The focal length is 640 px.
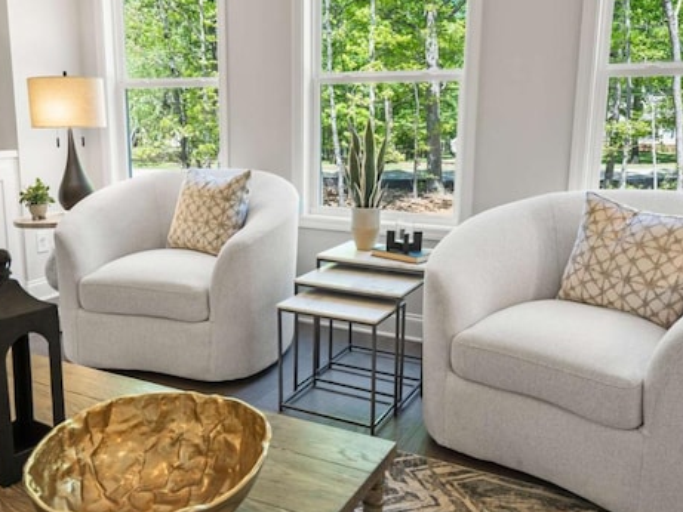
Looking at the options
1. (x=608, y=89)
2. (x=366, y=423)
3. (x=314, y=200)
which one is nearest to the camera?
(x=366, y=423)

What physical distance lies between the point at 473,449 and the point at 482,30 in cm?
184

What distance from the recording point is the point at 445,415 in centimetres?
215

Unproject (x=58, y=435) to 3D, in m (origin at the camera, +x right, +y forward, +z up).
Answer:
(-0.50, 1.12, -0.32)

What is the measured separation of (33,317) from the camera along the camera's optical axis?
1145mm

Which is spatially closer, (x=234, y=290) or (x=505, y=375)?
(x=505, y=375)

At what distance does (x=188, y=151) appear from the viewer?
3910mm

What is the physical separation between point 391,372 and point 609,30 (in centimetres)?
173

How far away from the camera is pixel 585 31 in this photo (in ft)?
8.97

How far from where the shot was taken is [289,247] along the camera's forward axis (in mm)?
2873

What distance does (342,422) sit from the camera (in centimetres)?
240

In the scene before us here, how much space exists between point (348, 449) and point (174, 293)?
1.46 meters

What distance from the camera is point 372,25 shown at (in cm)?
329

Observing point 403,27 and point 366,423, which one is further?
point 403,27

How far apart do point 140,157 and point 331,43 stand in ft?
4.89

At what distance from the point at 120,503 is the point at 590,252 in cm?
178

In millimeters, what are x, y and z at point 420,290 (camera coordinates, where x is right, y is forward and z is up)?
(391, 3252, -174)

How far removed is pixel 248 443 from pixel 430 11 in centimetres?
259

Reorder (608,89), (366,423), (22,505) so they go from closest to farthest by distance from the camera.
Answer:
(22,505)
(366,423)
(608,89)

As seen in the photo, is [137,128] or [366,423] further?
[137,128]

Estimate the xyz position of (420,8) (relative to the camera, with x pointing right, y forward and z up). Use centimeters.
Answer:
(39, 317, 123)

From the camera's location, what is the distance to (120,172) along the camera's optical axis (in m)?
4.06

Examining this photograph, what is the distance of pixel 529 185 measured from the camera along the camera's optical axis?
2969mm
